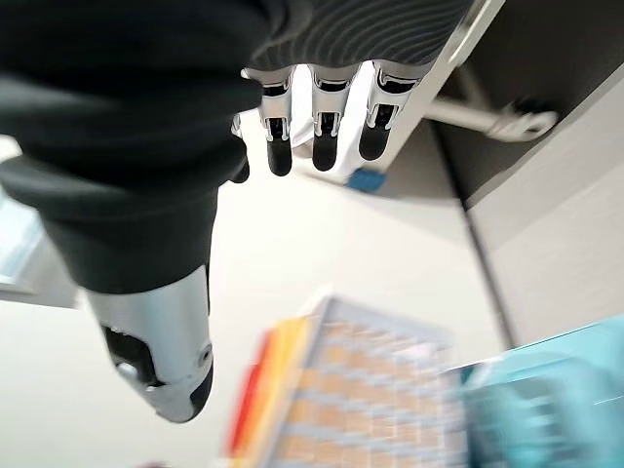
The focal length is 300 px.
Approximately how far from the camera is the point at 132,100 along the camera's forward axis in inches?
1.48
